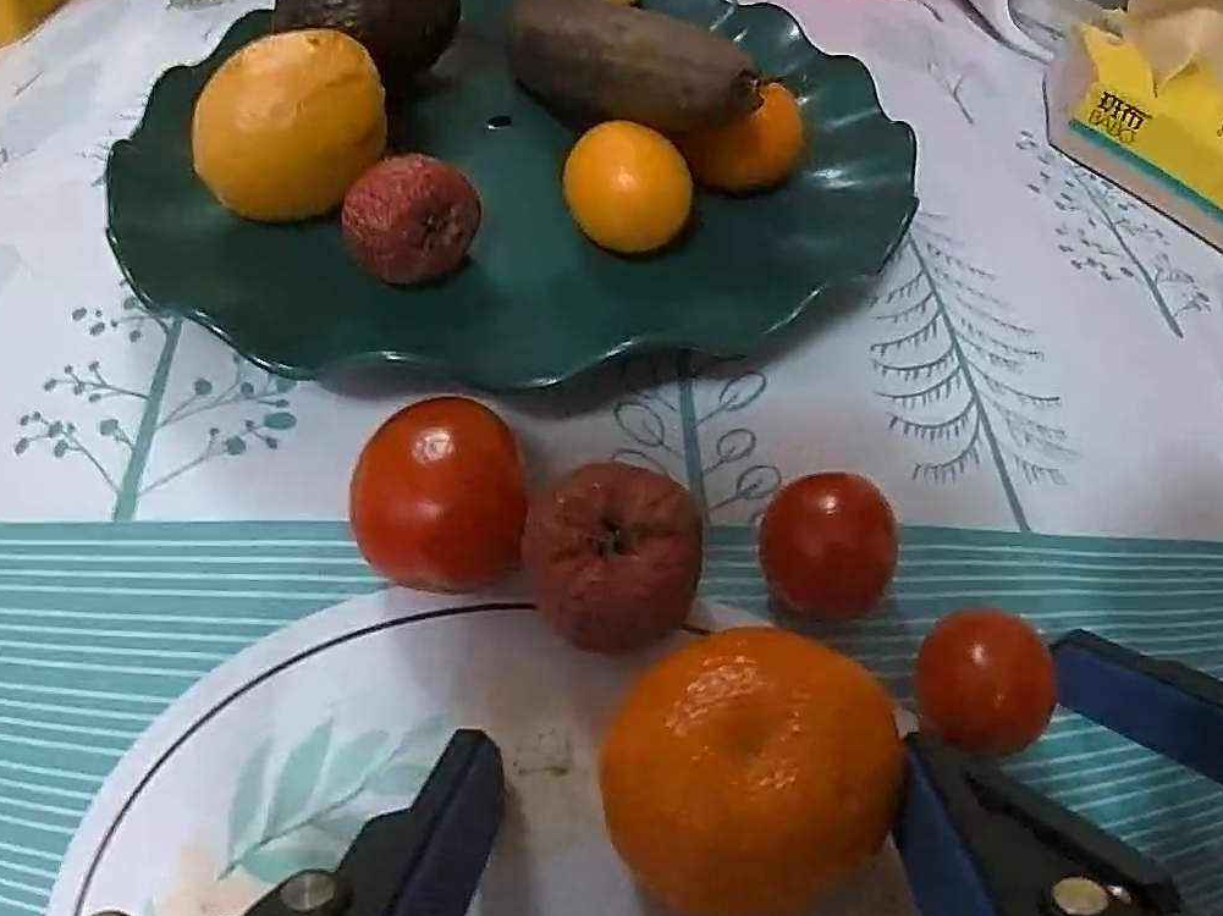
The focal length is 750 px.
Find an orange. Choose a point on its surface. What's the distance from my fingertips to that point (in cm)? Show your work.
Where the fingertips would meet: pixel (683, 753), depth ≈ 13.1 cm
Orange: pixel (752, 774), depth ≈ 9.7 cm
Ahead = object depth − fingertip depth = 9.7 − 13.1 = -3.4 cm
Right of the fingertips ≈ 0.9 cm
Down from the fingertips ≈ -0.6 cm
Distance = √(ahead² + right² + down²) = √((-3.4)² + 0.9² + (-0.6)²) = 3.6 cm
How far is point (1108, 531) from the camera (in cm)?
17.5
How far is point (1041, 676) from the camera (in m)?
0.127
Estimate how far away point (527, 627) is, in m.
0.136
